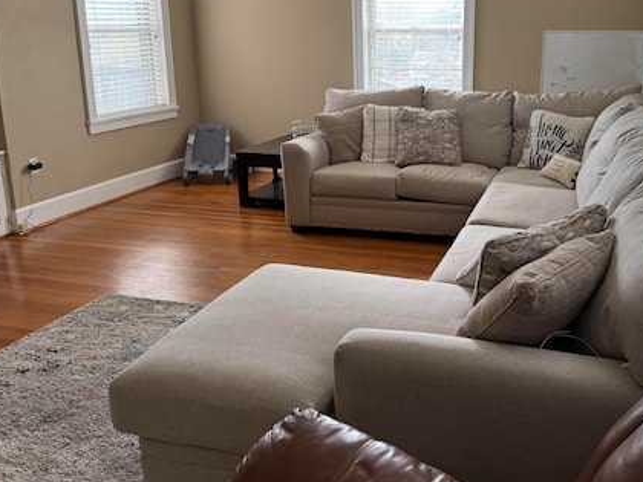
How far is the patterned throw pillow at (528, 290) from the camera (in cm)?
165.7
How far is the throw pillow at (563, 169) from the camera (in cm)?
404.7
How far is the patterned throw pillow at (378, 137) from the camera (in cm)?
455.9
